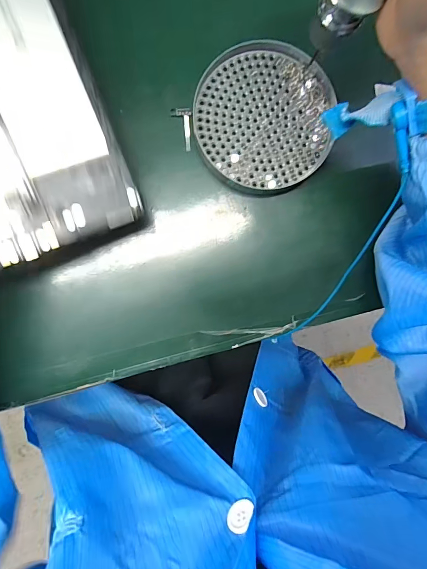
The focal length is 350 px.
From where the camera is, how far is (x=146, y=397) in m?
0.37

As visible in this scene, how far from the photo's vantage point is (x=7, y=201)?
21.4 centimetres

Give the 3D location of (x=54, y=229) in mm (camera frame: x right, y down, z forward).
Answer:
(-102, -35, 222)

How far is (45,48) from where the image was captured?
0.22 metres

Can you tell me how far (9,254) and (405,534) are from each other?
0.29 meters

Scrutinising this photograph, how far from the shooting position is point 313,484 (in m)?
0.23

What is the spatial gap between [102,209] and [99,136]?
0.154 feet

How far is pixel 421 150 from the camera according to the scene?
0.20 m

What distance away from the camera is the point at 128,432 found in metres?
0.33

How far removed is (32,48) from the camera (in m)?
0.22

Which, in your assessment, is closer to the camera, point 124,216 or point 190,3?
point 124,216

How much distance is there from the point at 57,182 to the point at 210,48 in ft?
0.61

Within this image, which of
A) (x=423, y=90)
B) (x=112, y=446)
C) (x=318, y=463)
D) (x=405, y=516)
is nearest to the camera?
(x=423, y=90)

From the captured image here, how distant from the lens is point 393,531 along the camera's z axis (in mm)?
199

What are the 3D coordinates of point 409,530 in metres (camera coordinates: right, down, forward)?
(0.112, 0.141, 0.200)

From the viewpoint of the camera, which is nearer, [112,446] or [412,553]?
[412,553]

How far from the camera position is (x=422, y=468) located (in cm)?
24.9

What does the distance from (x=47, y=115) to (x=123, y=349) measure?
0.587ft

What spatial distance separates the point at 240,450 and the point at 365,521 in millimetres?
101

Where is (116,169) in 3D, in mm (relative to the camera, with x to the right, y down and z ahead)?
(-64, -76, 230)

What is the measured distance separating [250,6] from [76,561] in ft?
1.34

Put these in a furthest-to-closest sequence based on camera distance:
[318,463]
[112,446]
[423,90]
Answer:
[112,446]
[318,463]
[423,90]

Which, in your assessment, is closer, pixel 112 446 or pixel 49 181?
pixel 49 181
